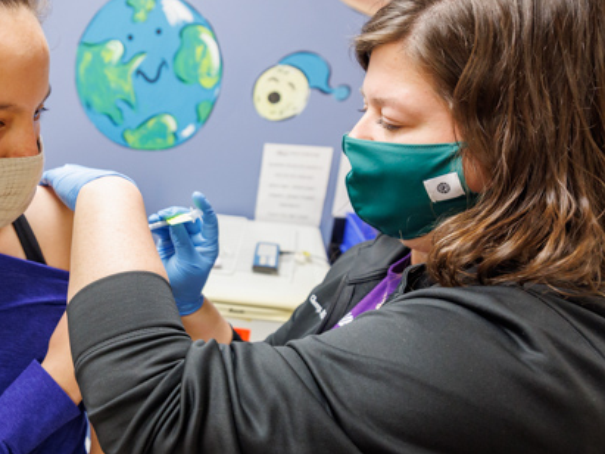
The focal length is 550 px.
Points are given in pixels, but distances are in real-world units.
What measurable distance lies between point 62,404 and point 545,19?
2.60 ft

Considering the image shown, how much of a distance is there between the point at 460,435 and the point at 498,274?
0.71 feet

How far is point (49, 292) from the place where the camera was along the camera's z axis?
92 cm

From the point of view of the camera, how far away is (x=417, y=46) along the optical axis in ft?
2.68

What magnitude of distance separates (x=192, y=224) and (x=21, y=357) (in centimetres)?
40

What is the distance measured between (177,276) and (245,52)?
57.8 inches

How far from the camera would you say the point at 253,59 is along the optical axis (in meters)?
2.30

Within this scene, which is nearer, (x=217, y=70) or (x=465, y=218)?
(x=465, y=218)

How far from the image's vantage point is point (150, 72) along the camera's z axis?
228 centimetres

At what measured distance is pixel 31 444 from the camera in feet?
2.35

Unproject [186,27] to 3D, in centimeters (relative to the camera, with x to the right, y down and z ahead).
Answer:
(-48, -79, 224)

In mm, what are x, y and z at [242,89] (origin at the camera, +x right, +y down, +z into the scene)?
(-264, -560, 2336)

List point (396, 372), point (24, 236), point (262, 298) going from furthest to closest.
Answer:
point (262, 298) → point (24, 236) → point (396, 372)

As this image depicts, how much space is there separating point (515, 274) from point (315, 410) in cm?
28

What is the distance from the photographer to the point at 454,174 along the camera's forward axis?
2.63 feet

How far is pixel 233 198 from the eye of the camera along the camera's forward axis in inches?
98.7

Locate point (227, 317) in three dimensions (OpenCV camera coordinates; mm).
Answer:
(-276, 327, 1959)

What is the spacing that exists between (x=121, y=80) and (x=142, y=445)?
2.02m

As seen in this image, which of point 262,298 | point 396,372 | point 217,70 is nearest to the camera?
point 396,372

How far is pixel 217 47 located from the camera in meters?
2.28

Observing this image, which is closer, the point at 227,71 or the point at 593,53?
the point at 593,53

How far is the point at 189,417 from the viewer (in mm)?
562

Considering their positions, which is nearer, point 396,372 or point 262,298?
point 396,372
